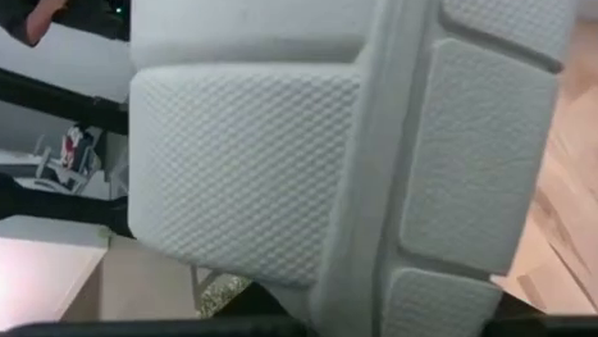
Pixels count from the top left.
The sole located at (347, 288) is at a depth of 0.063 meters.
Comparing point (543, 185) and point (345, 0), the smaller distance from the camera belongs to point (345, 0).
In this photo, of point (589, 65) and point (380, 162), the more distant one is point (589, 65).
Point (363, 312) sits 0.063 meters from the camera.
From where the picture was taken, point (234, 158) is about 0.067 meters away.
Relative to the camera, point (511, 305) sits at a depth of 0.062 meters.
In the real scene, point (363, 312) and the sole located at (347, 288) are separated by 0.004 meters, point to point.
